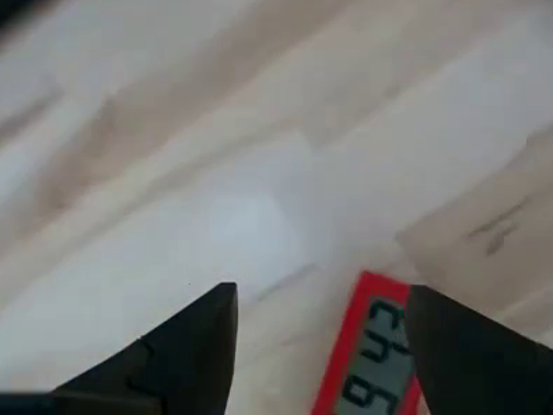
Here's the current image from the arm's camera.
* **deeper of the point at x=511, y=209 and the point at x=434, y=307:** the point at x=511, y=209
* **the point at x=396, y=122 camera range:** 18.7 cm
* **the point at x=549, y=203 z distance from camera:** 17.0 cm
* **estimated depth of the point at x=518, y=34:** 18.0 cm
